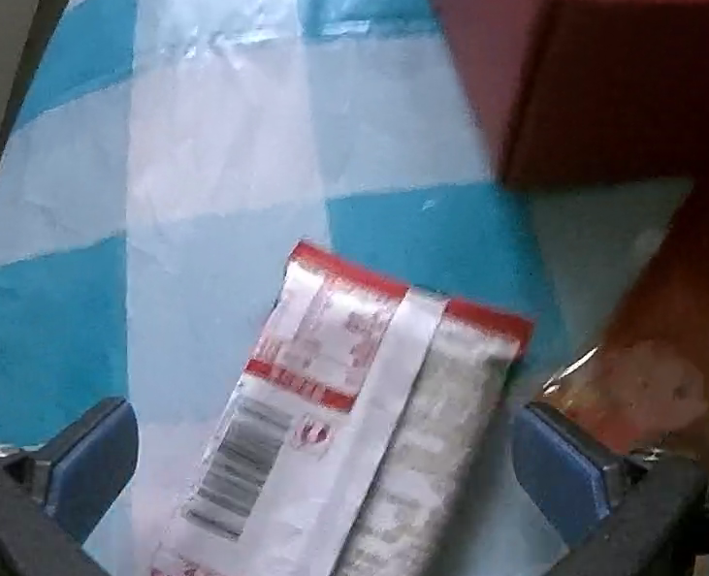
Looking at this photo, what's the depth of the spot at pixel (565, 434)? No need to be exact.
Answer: approximately 12 centimetres
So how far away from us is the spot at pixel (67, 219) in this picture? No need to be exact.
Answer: approximately 20 centimetres
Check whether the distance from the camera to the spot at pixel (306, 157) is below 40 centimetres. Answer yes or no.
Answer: yes
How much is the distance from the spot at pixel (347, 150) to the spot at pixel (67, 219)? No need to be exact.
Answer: approximately 8 centimetres
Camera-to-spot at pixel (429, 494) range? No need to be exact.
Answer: approximately 15 centimetres
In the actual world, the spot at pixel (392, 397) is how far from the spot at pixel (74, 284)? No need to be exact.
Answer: approximately 9 centimetres
